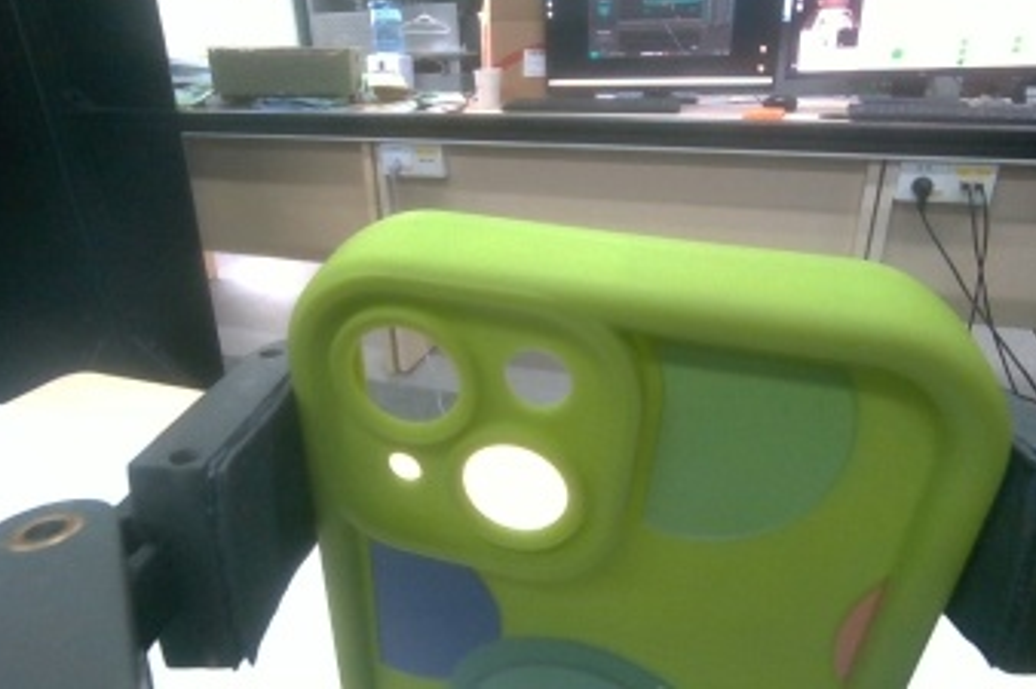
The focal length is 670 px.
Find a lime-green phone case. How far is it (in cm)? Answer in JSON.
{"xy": [691, 525], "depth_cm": 7.6}
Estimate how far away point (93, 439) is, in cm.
49.8
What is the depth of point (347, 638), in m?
0.092
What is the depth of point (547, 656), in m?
0.086
